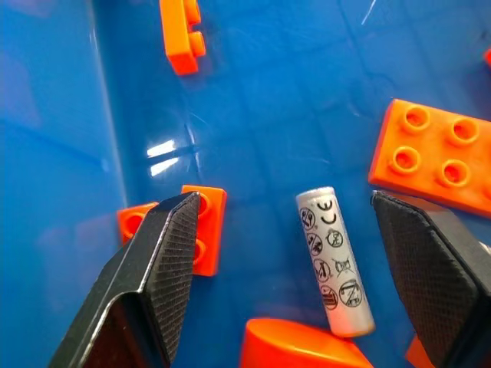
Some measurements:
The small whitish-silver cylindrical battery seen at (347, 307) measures 1.4 cm across.
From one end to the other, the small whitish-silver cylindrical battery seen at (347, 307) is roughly 5.1 cm.
